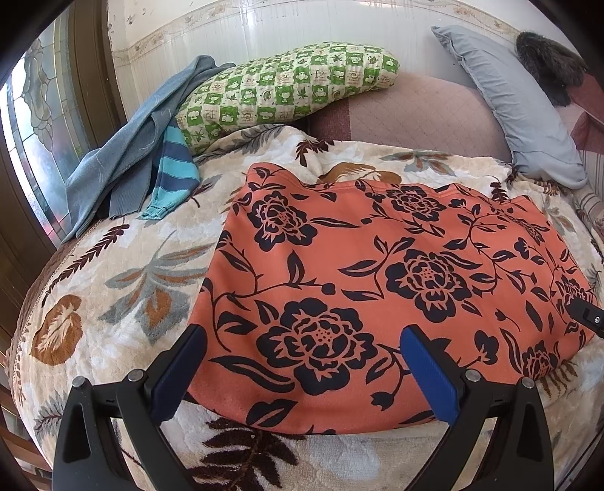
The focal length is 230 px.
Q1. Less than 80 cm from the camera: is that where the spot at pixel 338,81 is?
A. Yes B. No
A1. A

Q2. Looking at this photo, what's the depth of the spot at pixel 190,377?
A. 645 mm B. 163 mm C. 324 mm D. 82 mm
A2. D

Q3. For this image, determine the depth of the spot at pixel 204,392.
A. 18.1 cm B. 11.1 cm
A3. B

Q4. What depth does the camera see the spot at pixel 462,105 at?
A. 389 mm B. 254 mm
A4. A

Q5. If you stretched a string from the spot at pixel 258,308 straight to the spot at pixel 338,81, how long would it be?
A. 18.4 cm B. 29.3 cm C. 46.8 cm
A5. C

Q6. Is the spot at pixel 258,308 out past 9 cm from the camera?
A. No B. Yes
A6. B

